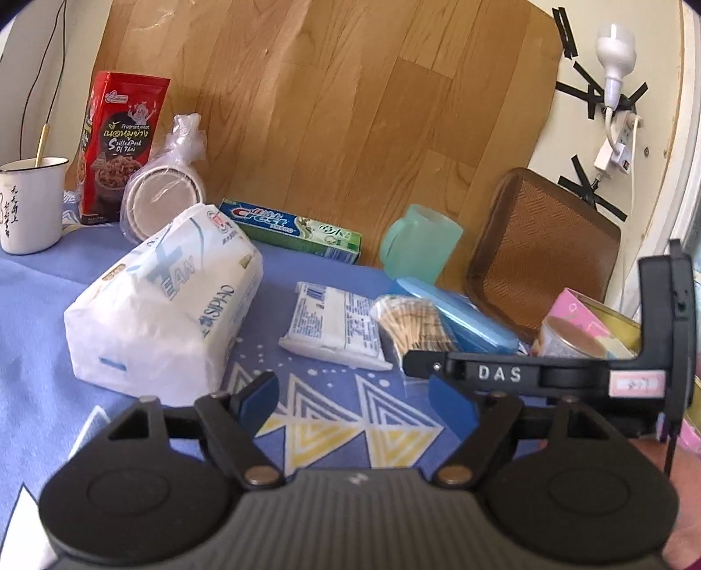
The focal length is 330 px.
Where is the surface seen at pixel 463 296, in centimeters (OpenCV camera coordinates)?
(15.5, -0.5, 46.5)

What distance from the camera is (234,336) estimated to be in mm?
178

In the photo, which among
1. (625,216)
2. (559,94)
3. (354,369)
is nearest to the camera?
(354,369)

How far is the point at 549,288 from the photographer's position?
1.706 ft

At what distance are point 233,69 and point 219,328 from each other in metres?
0.414

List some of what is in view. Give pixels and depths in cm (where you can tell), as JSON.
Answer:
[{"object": "large white tissue pack", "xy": [170, 302], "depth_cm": 12.6}, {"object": "red snack box", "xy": [120, 149], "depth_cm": 27.0}, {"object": "small flat white tissue packet", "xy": [332, 324], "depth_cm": 24.2}, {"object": "pink tin box", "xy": [592, 320], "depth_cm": 31.2}, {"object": "white enamel mug", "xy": [30, 204]}]

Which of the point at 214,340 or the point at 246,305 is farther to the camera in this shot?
the point at 246,305

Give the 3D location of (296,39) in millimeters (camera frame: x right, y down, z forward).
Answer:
(-87, -365, 343)

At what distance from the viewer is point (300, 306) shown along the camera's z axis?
24.9 centimetres

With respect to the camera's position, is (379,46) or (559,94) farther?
(559,94)

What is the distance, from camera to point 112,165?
0.273 m

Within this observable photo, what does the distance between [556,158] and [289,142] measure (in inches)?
17.58

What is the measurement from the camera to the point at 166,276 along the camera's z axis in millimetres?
142

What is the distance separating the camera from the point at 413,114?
1.346 ft

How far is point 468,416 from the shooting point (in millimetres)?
100

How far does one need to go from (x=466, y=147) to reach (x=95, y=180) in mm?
508

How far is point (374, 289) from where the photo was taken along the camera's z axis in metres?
0.369

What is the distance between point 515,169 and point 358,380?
43.6cm
